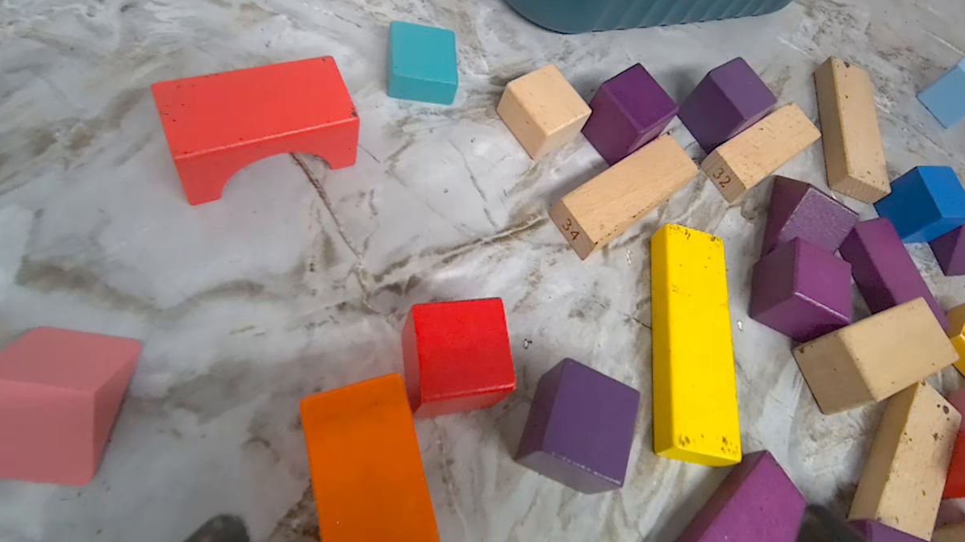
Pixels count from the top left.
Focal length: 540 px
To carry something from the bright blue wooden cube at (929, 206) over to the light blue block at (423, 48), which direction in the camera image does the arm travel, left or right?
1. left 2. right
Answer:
1
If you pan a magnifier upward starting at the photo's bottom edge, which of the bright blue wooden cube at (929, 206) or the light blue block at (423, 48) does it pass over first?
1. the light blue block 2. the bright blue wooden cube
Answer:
2
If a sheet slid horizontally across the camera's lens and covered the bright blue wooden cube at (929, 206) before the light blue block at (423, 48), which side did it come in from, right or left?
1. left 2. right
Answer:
2
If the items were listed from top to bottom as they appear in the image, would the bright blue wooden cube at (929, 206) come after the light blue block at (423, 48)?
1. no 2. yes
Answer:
2
